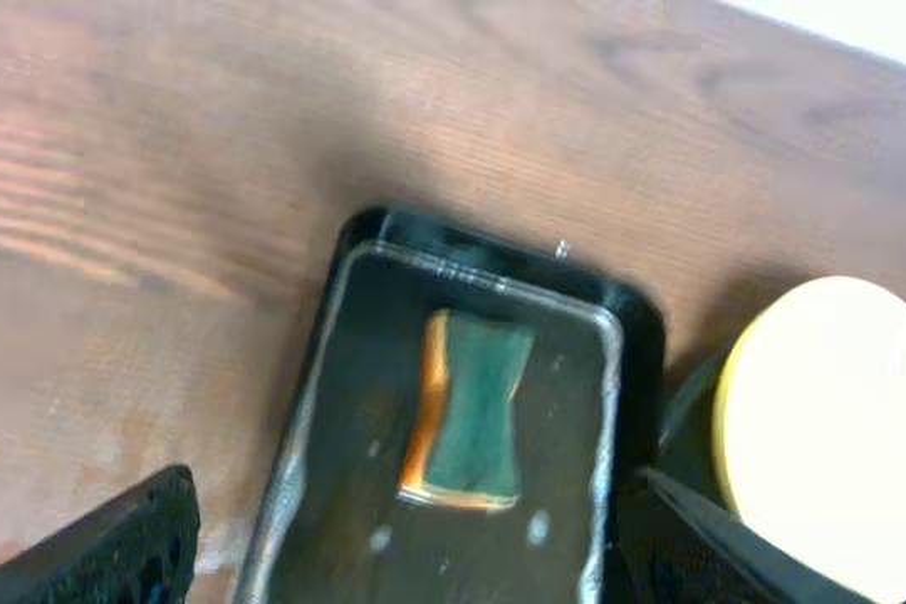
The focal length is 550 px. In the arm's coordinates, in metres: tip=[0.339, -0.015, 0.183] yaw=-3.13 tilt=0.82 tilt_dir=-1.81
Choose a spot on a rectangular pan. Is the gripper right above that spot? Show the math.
Rectangular pan: at (351, 546)
Where the gripper would land: (307, 490)
Error right in the picture ≈ 0.023 m
Error up in the picture ≈ -0.025 m
Picture right, in the arm's axes = (cos(yaw), sin(yaw)) = (cos(-3.13), sin(-3.13)) = (-1.000, -0.012)
Picture up, in the arm's axes = (-sin(yaw), cos(yaw)) = (0.012, -1.000)
Move = error right × picture right + error up × picture up = 0.023 × (-1.000, -0.012) + (-0.025) × (0.012, -1.000) = (-0.023, 0.025) m
Target = tip + move = (0.339, -0.015) + (-0.023, 0.025) = (0.316, 0.010) m
Distance to move = √((-0.023)² + 0.025²) = 0.034 m
Lined up (within 0.02 m)? 0.034 ≥ 0.02, so no
